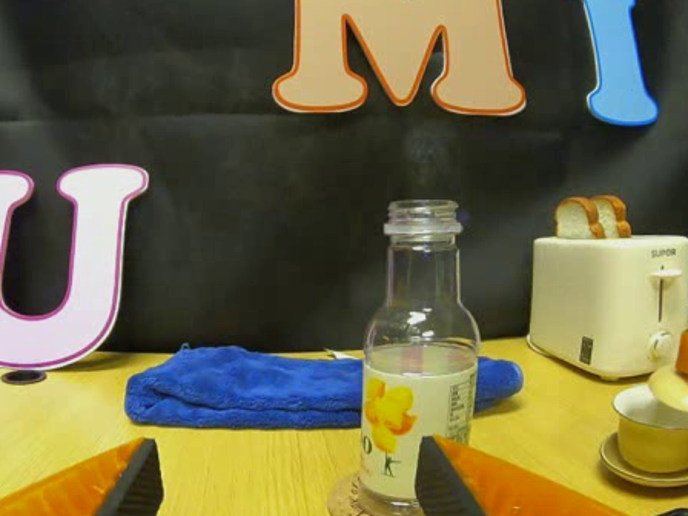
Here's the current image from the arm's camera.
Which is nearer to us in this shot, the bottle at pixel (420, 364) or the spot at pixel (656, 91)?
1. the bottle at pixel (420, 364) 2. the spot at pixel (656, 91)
1
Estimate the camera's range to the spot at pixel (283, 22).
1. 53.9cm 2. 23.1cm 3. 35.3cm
1
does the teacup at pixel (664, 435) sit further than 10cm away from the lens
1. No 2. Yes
2
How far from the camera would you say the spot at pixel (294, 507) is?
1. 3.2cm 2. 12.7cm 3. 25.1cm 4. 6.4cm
3
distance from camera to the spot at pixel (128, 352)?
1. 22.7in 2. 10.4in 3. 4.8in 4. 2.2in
1
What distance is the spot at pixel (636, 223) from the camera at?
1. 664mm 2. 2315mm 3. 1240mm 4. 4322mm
1
